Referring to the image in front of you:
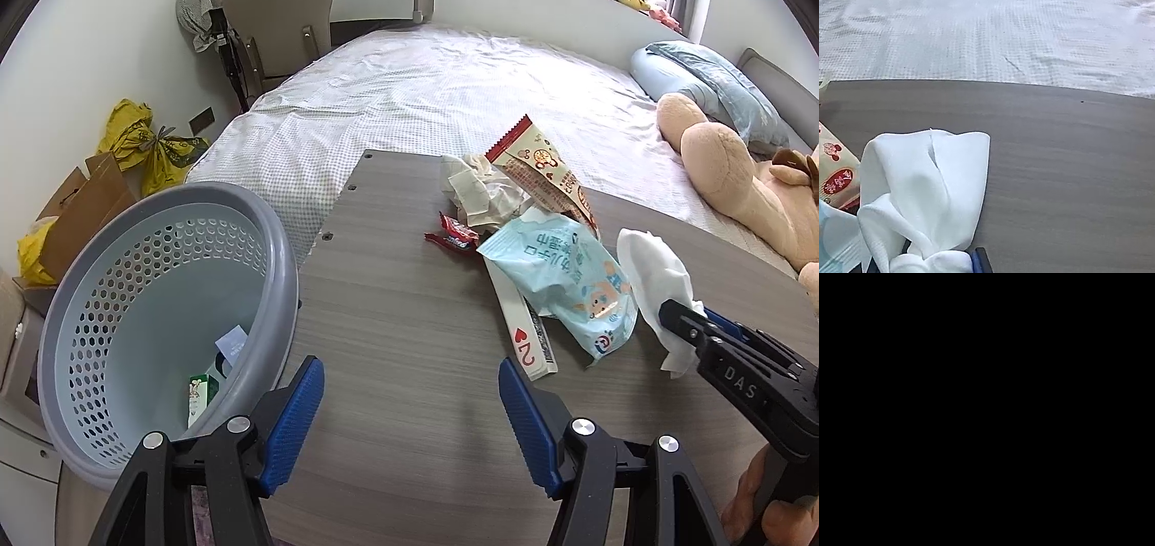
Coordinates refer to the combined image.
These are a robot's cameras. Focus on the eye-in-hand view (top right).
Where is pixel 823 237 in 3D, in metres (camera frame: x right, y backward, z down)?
(-0.069, -0.120, 0.042)

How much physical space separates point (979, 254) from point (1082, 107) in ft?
0.428

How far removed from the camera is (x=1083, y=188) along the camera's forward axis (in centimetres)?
16.2

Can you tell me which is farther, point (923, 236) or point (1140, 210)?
point (1140, 210)

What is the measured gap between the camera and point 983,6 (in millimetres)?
533

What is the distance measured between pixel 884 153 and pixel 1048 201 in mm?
83

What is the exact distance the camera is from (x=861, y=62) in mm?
428

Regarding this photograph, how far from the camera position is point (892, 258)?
0.098m

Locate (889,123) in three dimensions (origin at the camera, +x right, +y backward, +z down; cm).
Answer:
(-6.2, -20.1, -0.9)

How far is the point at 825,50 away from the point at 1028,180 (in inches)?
17.40

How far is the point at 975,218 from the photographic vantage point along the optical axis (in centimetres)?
12.4

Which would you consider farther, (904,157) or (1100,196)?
(1100,196)

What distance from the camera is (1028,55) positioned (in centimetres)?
41.9

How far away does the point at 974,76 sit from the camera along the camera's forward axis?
15.29 inches

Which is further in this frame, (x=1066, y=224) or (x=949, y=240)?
(x=1066, y=224)

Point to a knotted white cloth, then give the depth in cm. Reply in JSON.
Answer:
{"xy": [929, 192], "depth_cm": 11.6}

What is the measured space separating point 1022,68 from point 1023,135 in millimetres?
226

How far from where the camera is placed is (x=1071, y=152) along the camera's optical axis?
0.180m
